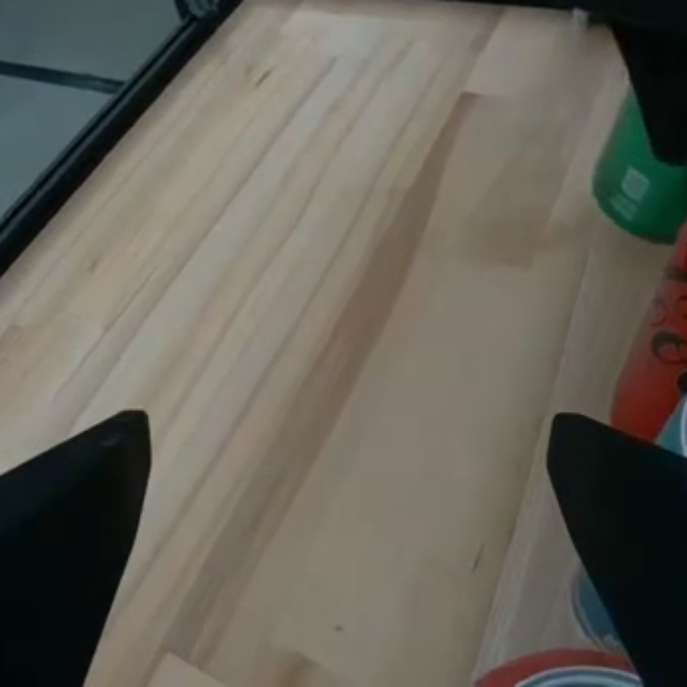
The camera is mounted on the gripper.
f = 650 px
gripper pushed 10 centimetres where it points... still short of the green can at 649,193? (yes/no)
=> yes
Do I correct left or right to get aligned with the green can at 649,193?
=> Right!
